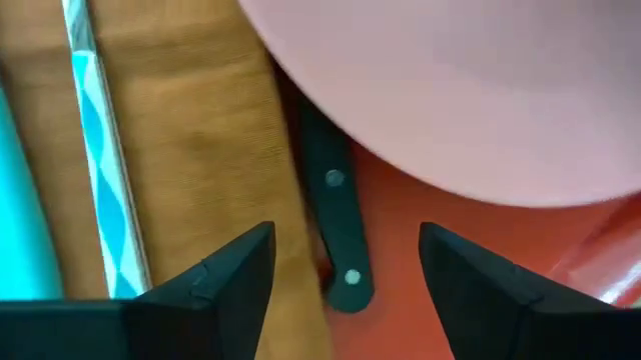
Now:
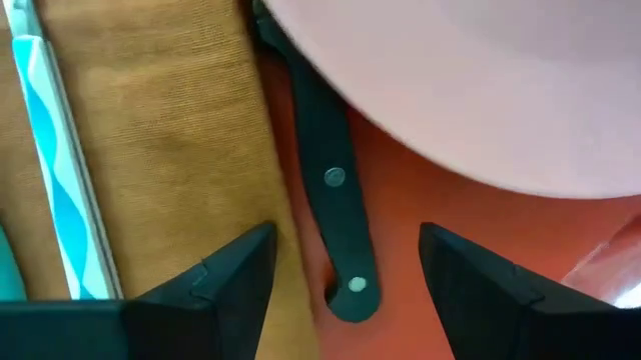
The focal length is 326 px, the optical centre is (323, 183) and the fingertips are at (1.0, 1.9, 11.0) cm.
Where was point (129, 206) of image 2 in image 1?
[162, 201]
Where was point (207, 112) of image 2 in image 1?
[232, 115]
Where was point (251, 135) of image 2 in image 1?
[268, 136]
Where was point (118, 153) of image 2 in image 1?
[155, 152]
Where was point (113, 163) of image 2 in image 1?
[151, 161]
